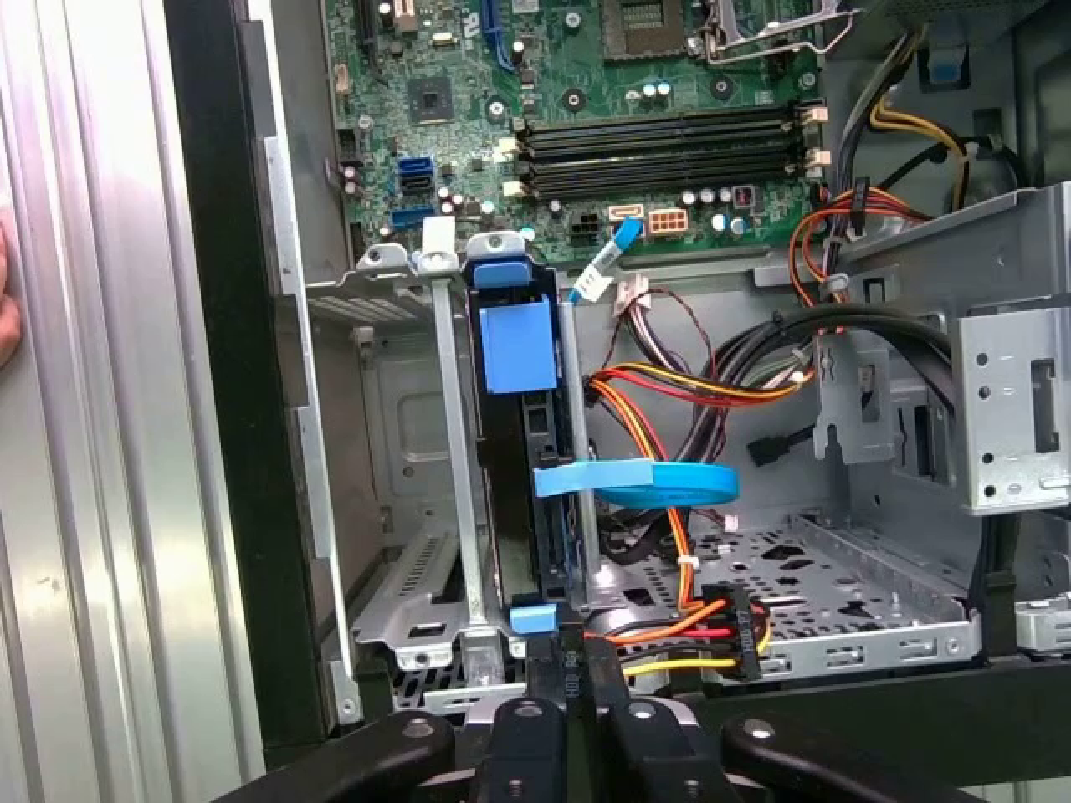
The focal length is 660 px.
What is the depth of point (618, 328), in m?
0.345
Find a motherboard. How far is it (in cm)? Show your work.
Pixel: (553, 121)
Edges: (338, 132), (815, 132)
Size in the image = 815 − 338 = 477 px
Actual size ≈ 23.4 cm
Depth = focal length × actual size / size in the image = 660 × 23.4 / 477 = 32.4 cm
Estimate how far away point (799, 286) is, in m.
0.324
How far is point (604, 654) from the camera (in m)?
0.143
